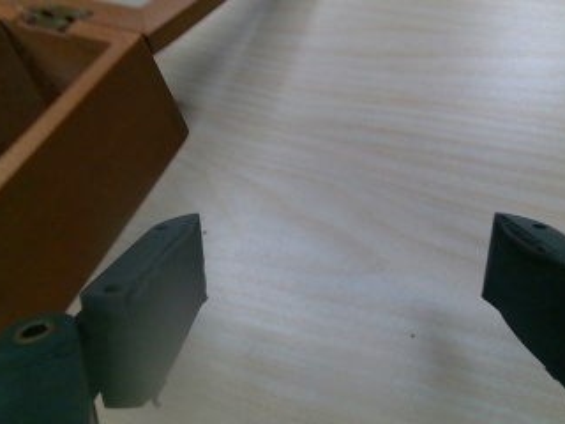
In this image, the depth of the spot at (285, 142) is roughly 0.17 m.
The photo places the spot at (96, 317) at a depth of 0.06 m.
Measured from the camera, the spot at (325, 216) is 0.15 m away.
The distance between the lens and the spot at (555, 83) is 0.17 m.
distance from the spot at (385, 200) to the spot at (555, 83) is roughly 0.10 m
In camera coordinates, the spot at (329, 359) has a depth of 0.12 m.
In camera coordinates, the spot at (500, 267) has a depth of 0.09 m.
